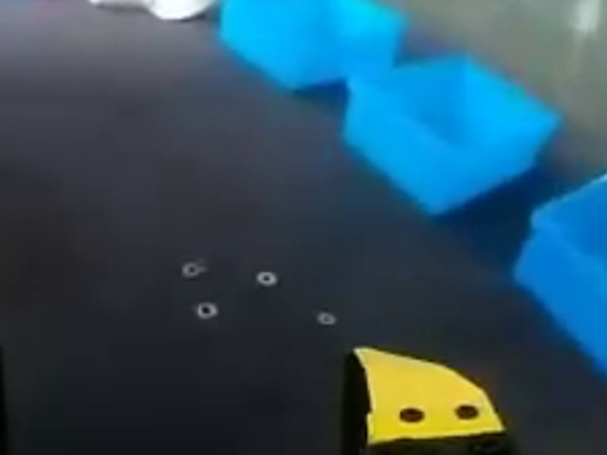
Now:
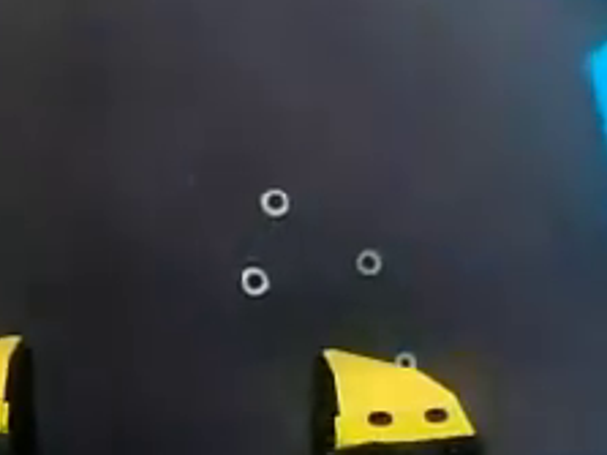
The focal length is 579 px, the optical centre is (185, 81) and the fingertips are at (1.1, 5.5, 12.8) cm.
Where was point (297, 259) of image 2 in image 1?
[230, 289]
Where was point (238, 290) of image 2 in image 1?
[197, 317]
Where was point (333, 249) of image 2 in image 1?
[243, 279]
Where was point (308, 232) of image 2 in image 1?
[223, 276]
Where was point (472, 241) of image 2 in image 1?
[322, 248]
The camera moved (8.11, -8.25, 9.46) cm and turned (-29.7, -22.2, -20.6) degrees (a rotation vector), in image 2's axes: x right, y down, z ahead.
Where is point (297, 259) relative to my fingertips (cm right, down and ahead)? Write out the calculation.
In image 1: (230, 289)
Lens distortion: small
With the camera's turn undone = (230, 289) rotated by (29.7, 22.2, 20.6) degrees = (439, 32)
Parallax in y = 32 − 259 = -227 px
Pixels from centre = 32 − 81 = -49 px
Depth = (focal length × move down − pixels from centre × move ahead) ÷ parallax = (579 × (-8.25) − (-49) × 9.46) ÷ (-227) = (-4776.75 − (-463.54)) ÷ (-227) = -4313.21 ÷ (-227) = 19.0 cm
Right of the camera ≈ 3.9 cm
Down from the camera ≈ 6.1 cm
From the fingertips = (right, down, depth) − fingertips = (3.9, 6.1, 19.0) − (1.1, 5.5, 12.8) = (2.8, 0.6, 6.2) cm
Is that point where the fingertips would close? no
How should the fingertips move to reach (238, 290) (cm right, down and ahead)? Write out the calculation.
In image 1: (197, 317)
Lens distortion: noticeable, but triangulation still works here
With the camera's turn undone = (197, 317) rotated by (29.7, 22.2, 20.6) degrees = (394, 43)
Parallax in y = 43 − 290 = -247 px
Pixels from centre = 43 − 81 = -38 px
Depth = (focal length × move down − pixels from centre × move ahead) ÷ parallax = (579 × (-8.25) − (-38) × 9.46) ÷ (-247) = (-4776.75 − (-359.48)) ÷ (-247) = -4417.27 ÷ (-247) = 17.9 cm
Right of the camera ≈ 1.7 cm
Down from the camera ≈ 6.8 cm
From the fingertips = (right, down, depth) − fingertips = (1.7, 6.8, 17.9) − (1.1, 5.5, 12.8) = (0.6, 1.3, 5.1) cm
Is that point where the fingertips would close? no
